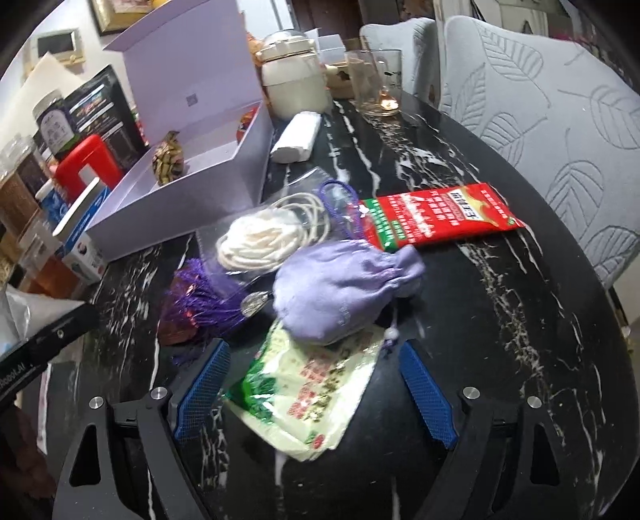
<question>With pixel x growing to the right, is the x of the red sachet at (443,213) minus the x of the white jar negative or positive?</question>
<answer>positive</answer>
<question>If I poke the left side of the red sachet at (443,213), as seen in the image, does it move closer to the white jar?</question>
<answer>no</answer>
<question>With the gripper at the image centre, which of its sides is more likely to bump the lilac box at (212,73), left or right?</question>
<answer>left</answer>
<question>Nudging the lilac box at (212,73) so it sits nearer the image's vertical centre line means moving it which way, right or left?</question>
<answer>right</answer>
